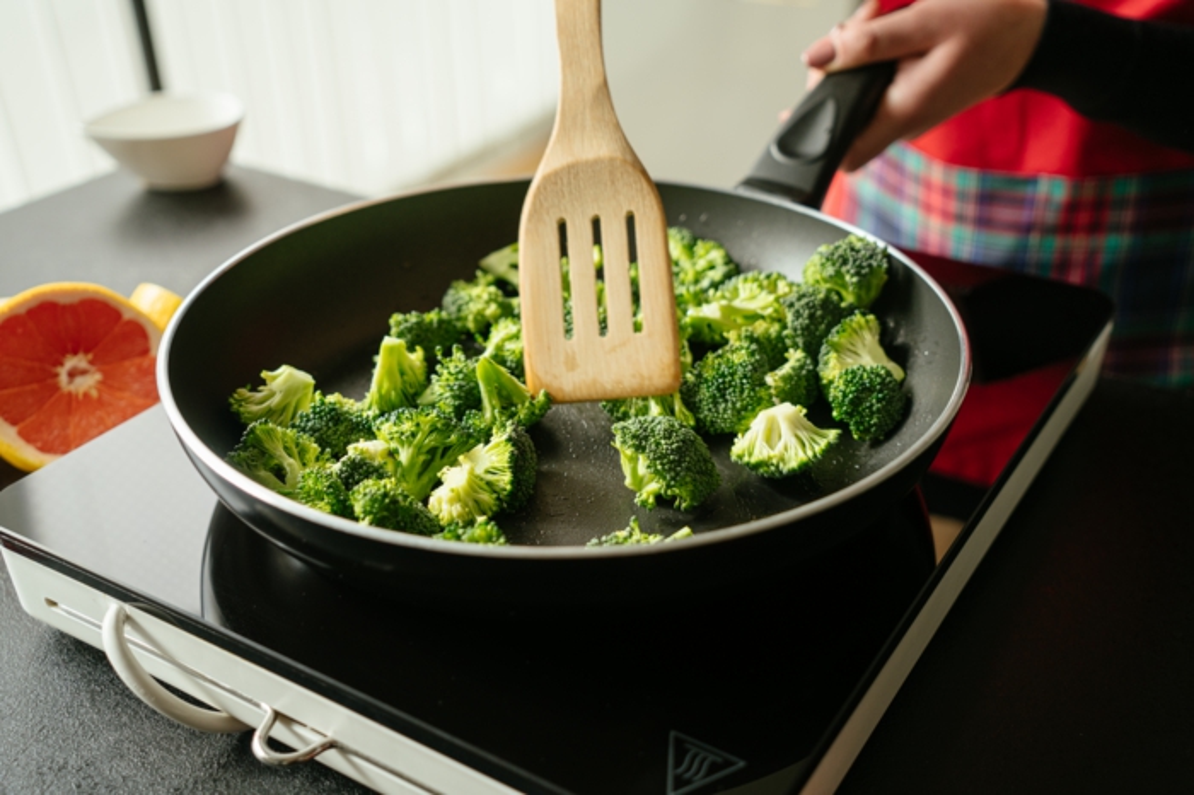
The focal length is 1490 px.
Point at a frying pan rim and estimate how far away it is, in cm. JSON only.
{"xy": [526, 548], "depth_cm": 43.8}
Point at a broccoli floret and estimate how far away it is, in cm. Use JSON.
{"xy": [666, 461], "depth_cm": 52.5}
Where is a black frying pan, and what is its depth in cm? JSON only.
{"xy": [582, 471], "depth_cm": 56.6}
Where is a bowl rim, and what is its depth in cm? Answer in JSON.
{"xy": [178, 133], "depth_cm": 80.7}
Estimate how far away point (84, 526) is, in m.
0.514
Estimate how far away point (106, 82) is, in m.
1.154
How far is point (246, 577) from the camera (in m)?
0.501
